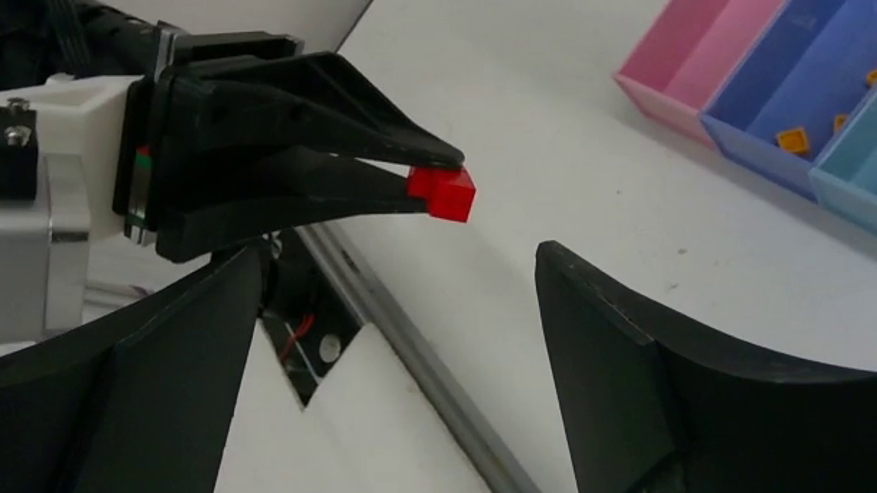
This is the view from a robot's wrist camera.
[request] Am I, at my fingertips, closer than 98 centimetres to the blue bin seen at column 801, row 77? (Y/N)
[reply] Y
